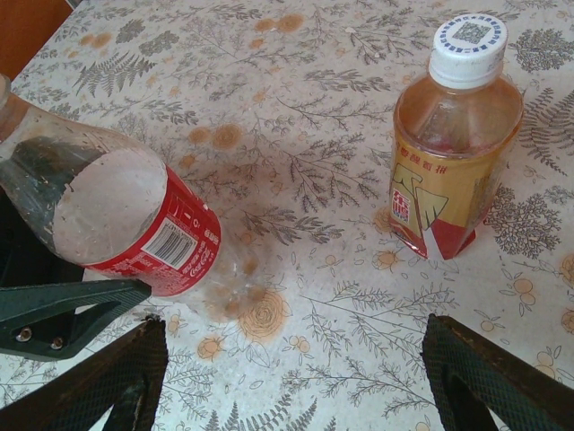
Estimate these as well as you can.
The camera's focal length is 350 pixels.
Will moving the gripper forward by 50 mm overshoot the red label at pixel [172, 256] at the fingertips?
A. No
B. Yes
A. No
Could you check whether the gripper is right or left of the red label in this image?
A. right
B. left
A. right
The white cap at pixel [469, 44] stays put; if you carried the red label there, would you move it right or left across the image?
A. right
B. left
A. right
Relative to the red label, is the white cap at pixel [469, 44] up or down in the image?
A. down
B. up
B. up
